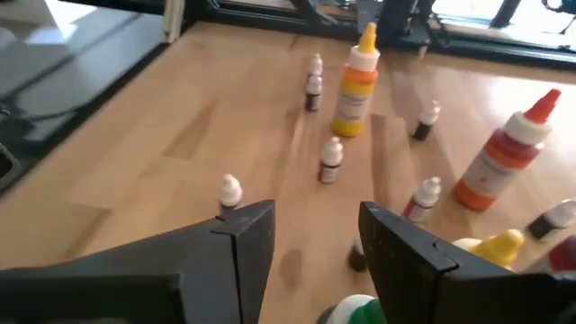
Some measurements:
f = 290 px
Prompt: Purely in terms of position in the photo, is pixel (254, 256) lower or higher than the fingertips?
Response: Lower

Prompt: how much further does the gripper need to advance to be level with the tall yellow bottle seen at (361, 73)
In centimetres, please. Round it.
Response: Roughly 20 cm

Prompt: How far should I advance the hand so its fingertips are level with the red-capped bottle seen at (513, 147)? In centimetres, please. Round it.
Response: Roughly 12 cm

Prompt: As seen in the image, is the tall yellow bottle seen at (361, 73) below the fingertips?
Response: No

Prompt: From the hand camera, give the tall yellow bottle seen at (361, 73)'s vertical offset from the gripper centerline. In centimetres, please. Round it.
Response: 4 cm up

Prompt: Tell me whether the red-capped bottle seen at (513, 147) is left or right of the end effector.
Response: Right

